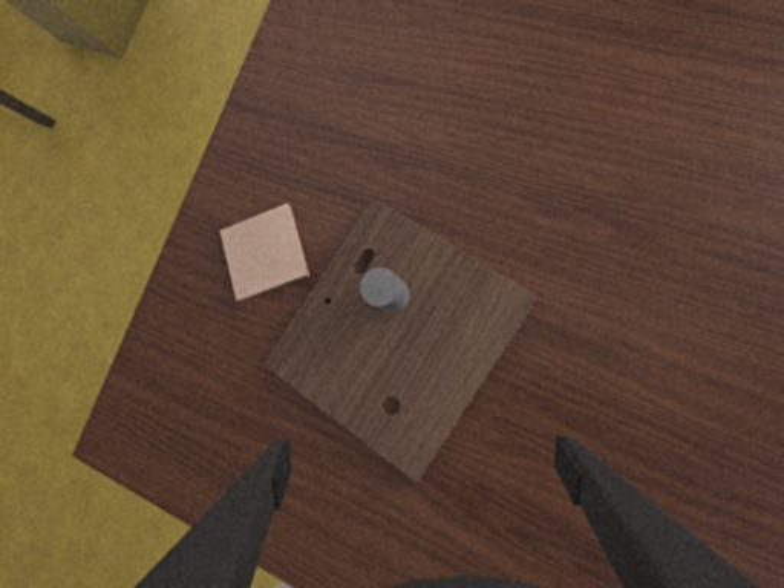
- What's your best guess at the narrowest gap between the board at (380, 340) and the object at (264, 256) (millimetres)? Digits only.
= 11
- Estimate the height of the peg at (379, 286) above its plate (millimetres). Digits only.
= 29
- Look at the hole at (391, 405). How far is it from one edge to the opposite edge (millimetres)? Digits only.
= 11
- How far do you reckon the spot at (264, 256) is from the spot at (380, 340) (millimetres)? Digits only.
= 99
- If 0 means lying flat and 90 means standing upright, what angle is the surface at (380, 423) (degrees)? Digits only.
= 1
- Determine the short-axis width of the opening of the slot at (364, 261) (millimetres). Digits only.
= 8
